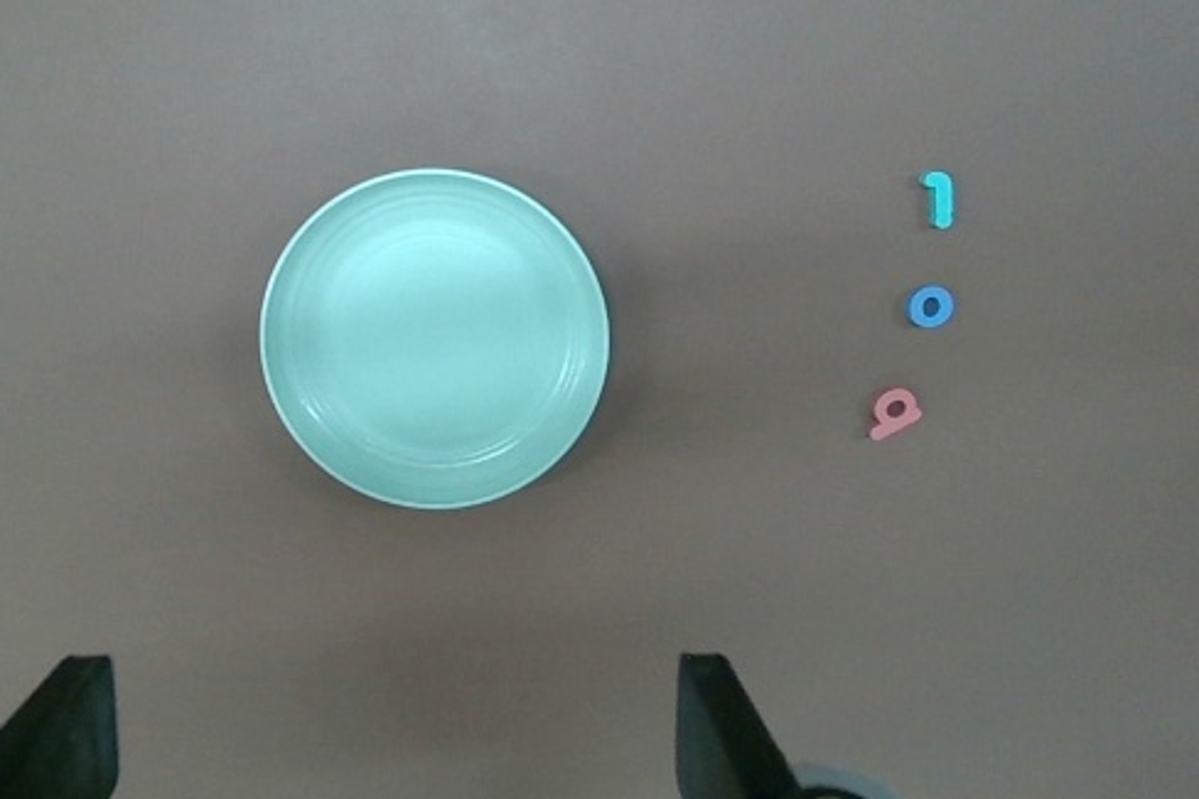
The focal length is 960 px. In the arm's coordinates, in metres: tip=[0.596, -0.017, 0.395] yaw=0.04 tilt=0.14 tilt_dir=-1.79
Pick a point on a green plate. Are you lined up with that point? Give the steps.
Green plate: at (433, 315)
Going straight down, the gripper lands at: (466, 268)
Offset right in the image ≈ -0.020 m
Offset up in the image ≈ -0.027 m
Image right, in the arm's axes = (cos(yaw), sin(yaw)) = (cos(0.04), sin(0.04)) = (0.999, 0.040)
Image up, in the arm's axes = (-sin(yaw), cos(yaw)) = (-0.040, 0.999)
Move = offset right * image right + offset up * image up = -0.020 * (0.999, 0.040) + (-0.027) * (-0.040, 0.999) = (-0.019, -0.028) m
Goal = tip + move = (0.596, -0.017) + (-0.019, -0.028) = (0.577, -0.045) m
Length of the move = sqrt((-0.019)^2 + (-0.028)^2) = 0.034 m
Lined up (within 0.02 m)? 0.034 >= 0.02, so no
